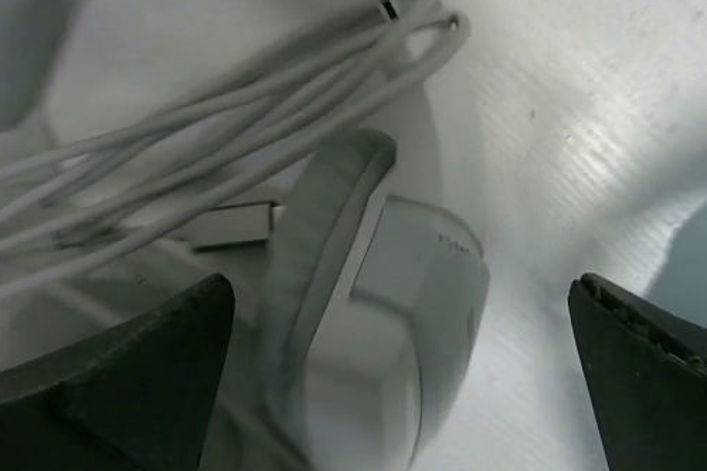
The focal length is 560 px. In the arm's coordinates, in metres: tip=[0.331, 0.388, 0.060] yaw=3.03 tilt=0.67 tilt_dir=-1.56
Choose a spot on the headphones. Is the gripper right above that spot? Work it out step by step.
Headphones: pixel (377, 281)
Going straight down, the gripper lands at: (400, 287)
Error right in the picture ~ -0.003 m
Error up in the picture ~ 0.007 m
Picture right, in the arm's axes = (cos(yaw), sin(yaw)) = (cos(3.03), sin(3.03)) = (-0.994, 0.111)
Picture up, in the arm's axes = (-sin(yaw), cos(yaw)) = (-0.111, -0.994)
Move = error right * picture right + error up * picture up = -0.003 * (-0.994, 0.111) + 0.007 * (-0.111, -0.994) = (0.002, -0.007) m
New position = tip + move = (0.331, 0.388) + (0.002, -0.007) = (0.333, 0.381) m
Distance to move = sqrt(0.002**2 + (-0.007)**2) = 0.007 m
Lined up (within 0.02 m)? 0.007 < 0.02, so yes
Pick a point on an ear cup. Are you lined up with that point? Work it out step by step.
Ear cup: pixel (298, 305)
Going straight down, the gripper lands at: (400, 287)
Error right in the picture ~ -0.022 m
Error up in the picture ~ 0.001 m
Picture right, in the arm's axes = (cos(yaw), sin(yaw)) = (cos(3.03), sin(3.03)) = (-0.994, 0.111)
Picture up, in the arm's axes = (-sin(yaw), cos(yaw)) = (-0.111, -0.994)
Move = error right * picture right + error up * picture up = -0.022 * (-0.994, 0.111) + 0.001 * (-0.111, -0.994) = (0.022, -0.003) m
New position = tip + move = (0.331, 0.388) + (0.022, -0.003) = (0.353, 0.385) m
Distance to move = sqrt(0.022**2 + (-0.003)**2) = 0.022 m
Lined up (within 0.02 m)? 0.022 >= 0.02, so no
